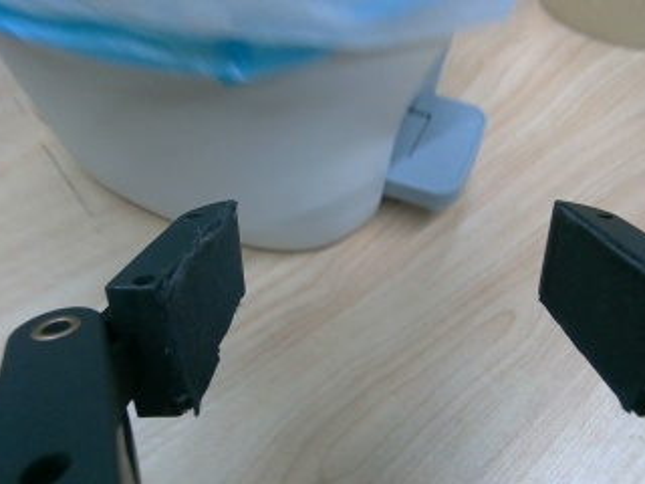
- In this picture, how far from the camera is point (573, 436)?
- about 16.1 cm
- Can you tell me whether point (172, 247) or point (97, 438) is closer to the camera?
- point (97, 438)
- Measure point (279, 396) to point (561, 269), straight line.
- about 11.9 cm
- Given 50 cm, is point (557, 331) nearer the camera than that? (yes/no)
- yes
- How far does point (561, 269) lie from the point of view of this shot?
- about 9.4 cm
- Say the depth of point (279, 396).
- about 17.3 cm
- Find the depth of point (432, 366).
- about 17.9 cm
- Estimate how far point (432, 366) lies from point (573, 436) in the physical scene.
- about 6.0 cm
